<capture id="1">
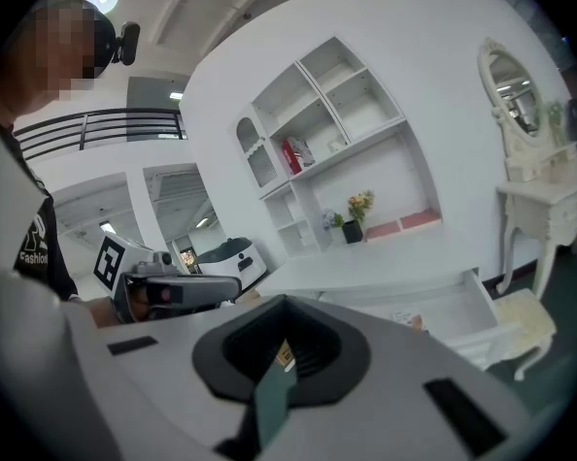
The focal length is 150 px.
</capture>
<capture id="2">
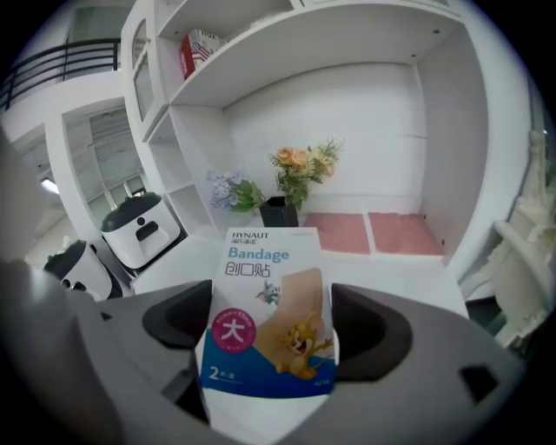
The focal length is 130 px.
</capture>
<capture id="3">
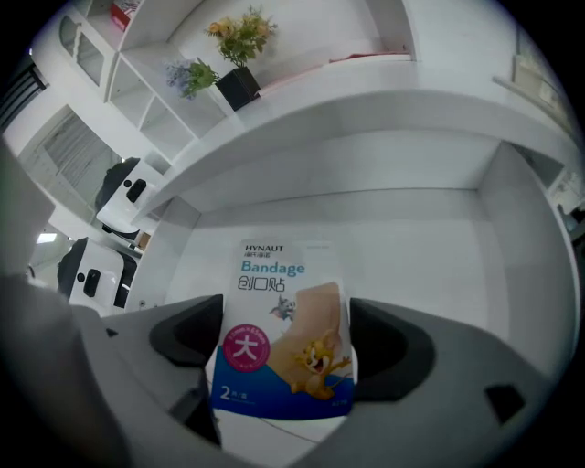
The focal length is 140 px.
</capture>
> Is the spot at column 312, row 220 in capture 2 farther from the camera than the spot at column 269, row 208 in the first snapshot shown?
No
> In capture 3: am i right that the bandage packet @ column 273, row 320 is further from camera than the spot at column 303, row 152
No
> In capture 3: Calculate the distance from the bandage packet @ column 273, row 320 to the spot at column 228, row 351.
3.8 cm
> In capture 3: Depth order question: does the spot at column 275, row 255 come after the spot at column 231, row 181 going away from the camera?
No
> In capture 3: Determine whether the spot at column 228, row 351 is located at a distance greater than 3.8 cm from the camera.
Yes
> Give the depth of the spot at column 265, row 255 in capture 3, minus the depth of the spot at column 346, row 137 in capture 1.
-51.8 cm
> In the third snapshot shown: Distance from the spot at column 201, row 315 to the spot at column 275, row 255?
6.7 cm
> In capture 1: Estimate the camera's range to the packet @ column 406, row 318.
36.1 cm
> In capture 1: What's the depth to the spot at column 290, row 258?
110.9 cm
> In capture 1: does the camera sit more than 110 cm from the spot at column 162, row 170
Yes
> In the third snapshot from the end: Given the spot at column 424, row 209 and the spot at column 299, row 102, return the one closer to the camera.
The spot at column 424, row 209
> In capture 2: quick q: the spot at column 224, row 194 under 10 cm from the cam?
No
